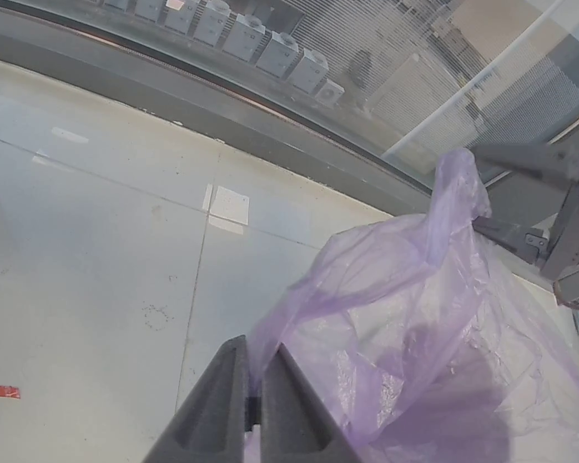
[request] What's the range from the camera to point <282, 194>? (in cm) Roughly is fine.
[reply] ~46 centimetres
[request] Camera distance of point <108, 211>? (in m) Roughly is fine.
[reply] ~0.29 metres
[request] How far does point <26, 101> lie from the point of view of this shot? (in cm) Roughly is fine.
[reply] ~25 centimetres
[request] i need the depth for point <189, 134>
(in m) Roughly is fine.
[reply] ~0.39 metres
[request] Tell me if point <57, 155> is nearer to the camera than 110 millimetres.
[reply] No
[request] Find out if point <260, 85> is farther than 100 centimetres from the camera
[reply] No
